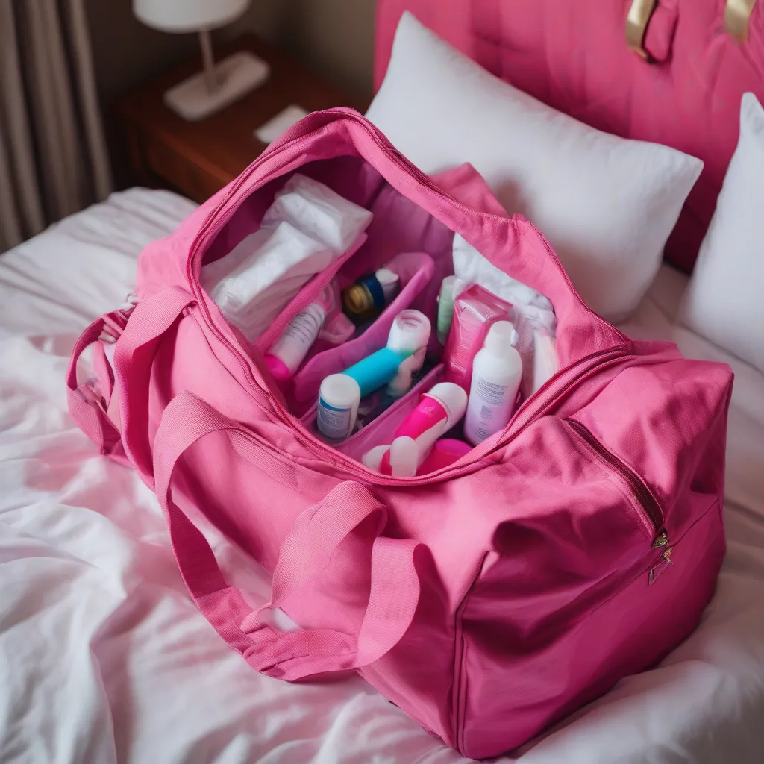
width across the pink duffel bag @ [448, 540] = 20 inches
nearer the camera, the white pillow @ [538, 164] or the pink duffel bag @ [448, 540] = the pink duffel bag
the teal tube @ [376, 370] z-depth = 42 inches
